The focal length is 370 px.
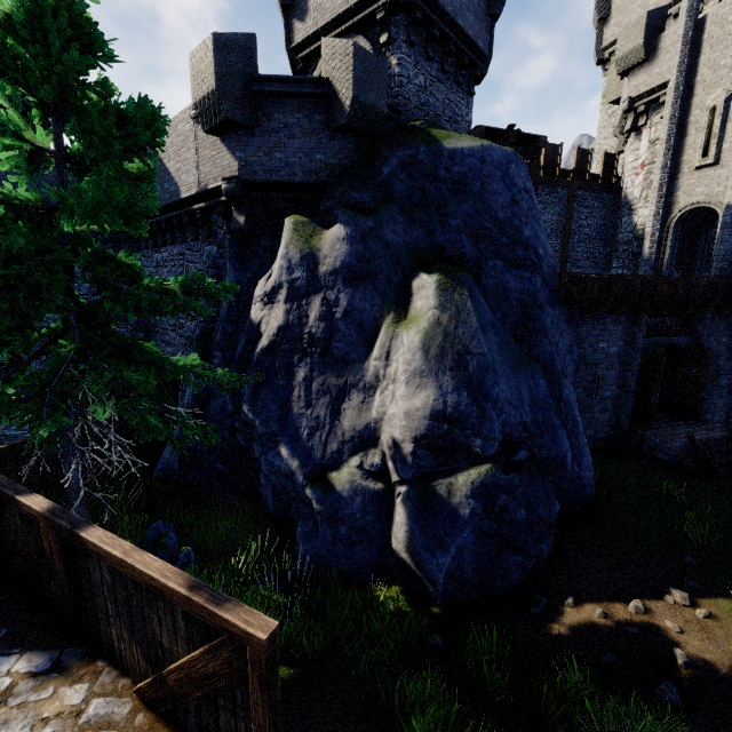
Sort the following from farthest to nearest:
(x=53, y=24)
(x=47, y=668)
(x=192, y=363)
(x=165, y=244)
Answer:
1. (x=165, y=244)
2. (x=192, y=363)
3. (x=53, y=24)
4. (x=47, y=668)

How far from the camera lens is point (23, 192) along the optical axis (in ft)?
18.5

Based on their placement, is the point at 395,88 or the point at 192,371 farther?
the point at 395,88

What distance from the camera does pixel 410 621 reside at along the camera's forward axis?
20.1 feet

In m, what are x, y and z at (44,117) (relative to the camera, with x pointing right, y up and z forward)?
(-5.53, 4.27, 6.28)

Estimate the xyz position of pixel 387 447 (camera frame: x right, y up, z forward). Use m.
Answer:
(0.43, -1.66, 7.43)

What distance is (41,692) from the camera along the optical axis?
353 centimetres

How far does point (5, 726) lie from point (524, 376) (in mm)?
9002

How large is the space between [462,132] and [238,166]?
30.7 feet

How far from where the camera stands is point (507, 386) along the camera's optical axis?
7562mm

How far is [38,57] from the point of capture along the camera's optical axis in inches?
210

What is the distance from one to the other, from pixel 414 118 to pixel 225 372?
10520mm

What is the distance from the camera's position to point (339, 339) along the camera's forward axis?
26.9 ft

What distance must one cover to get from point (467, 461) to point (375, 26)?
539 inches

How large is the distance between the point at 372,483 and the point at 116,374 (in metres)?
4.78

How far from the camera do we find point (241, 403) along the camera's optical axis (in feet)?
27.0

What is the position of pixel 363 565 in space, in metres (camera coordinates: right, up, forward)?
(-0.06, -3.87, 7.10)

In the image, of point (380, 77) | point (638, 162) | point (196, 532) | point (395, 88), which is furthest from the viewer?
point (638, 162)

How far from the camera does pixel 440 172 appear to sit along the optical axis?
33.4 feet

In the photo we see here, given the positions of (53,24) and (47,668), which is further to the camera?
(53,24)

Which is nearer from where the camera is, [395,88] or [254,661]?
[254,661]

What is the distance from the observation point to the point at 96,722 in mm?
3387

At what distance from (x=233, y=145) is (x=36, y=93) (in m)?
4.95
